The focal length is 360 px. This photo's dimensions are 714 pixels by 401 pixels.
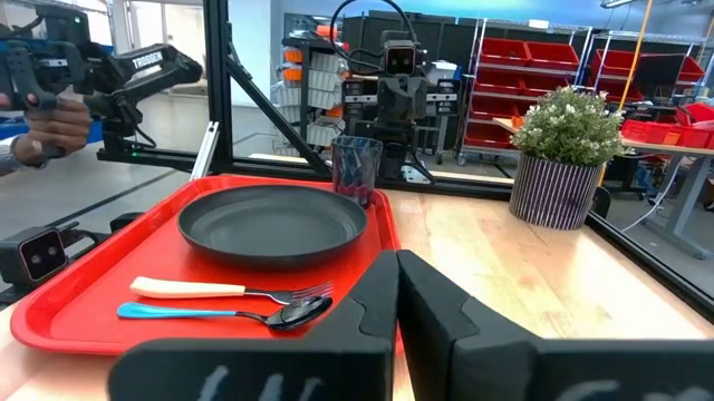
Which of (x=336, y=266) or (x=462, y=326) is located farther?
(x=336, y=266)

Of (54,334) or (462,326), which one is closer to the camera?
(462,326)

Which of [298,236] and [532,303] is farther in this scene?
[298,236]

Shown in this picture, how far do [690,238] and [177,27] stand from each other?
541.9 centimetres

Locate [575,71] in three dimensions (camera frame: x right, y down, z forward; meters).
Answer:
(2.202, -1.323, 3.630)

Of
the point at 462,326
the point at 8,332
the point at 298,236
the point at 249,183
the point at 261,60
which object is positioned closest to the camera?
the point at 462,326

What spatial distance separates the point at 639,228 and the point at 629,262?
2985mm

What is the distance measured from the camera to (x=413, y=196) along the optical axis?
0.707 metres

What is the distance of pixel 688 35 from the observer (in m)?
3.647

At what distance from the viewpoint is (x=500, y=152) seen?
3761 mm

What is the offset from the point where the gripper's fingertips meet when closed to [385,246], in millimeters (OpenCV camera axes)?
(25, 43, 376)

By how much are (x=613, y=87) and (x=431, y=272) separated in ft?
14.899

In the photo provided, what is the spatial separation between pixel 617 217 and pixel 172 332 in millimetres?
3586

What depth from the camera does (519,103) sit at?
3.693m

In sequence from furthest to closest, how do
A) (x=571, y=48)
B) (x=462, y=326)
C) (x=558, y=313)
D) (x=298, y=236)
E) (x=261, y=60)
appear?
(x=261, y=60) → (x=571, y=48) → (x=298, y=236) → (x=558, y=313) → (x=462, y=326)

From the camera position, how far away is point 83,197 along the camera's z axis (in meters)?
2.651

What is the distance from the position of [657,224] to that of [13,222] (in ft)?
15.050

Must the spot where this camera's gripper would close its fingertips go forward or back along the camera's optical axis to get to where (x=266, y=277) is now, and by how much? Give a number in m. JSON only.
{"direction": "forward", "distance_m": 0.290}

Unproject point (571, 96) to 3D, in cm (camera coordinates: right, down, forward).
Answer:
(33.6, -16.6, 56.3)

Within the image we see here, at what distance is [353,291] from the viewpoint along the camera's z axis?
0.076 m

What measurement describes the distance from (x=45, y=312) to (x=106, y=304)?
0.044 m

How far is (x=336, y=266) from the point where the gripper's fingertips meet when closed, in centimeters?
33.5

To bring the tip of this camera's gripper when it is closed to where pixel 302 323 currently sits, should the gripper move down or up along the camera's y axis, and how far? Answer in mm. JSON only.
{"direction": "down", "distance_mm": 90}

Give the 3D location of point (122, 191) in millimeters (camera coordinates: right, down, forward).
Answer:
(-1895, -83, 2849)

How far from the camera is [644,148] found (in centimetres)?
221.4

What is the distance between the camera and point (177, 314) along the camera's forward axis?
33.1 cm

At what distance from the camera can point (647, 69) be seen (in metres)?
3.379
